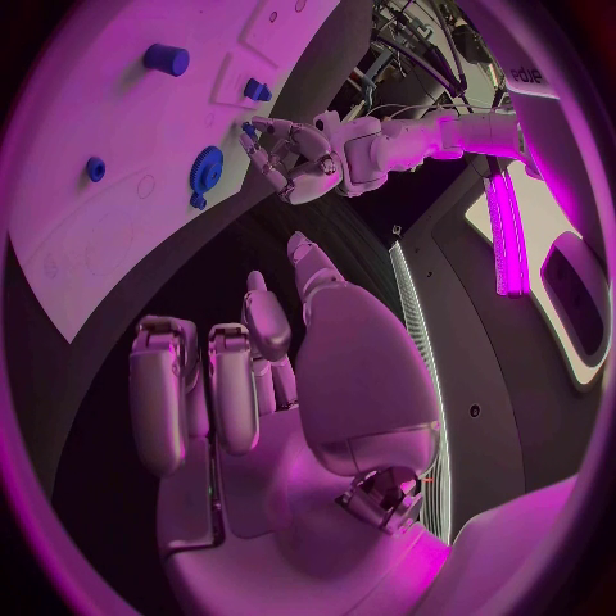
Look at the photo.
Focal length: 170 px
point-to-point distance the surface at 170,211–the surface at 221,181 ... 12.0 cm
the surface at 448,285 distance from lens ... 151.7 cm
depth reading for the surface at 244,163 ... 29.9 cm
